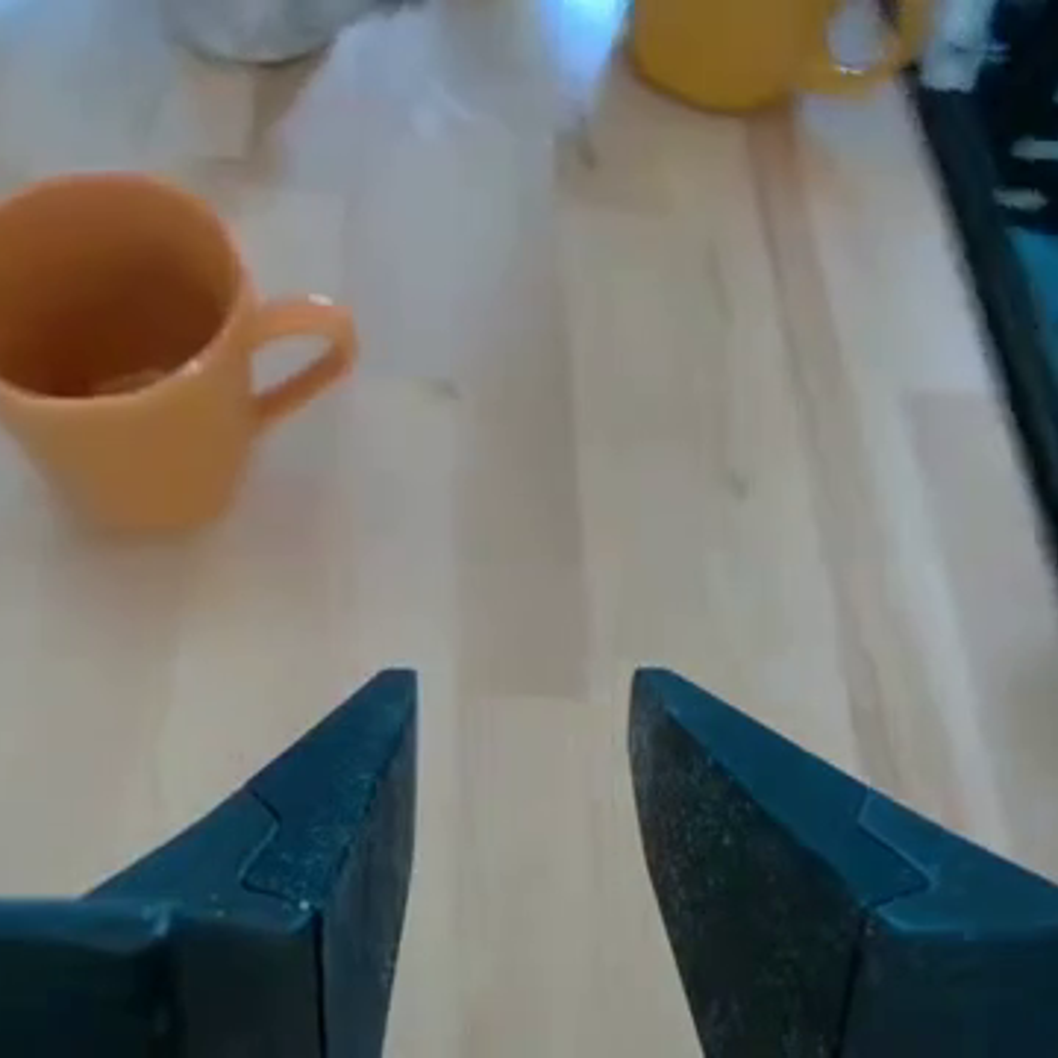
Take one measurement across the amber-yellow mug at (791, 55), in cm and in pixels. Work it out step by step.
Actual size: about 12.9 cm
Edges: (633, 55), (915, 55)
Size in the image = 915 - 633 = 282 px
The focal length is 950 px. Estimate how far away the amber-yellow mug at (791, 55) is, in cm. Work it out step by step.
Depth = focal length * actual size / size in the image = 950 * 12.9 / 282 = 43.5 cm
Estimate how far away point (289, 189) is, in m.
0.426
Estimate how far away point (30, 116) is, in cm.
43.3
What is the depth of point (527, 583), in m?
0.350
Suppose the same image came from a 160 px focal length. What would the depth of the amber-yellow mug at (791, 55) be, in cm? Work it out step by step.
Depth = focal length * actual size / size in the image = 160 * 12.9 / 282 = 7.3 cm
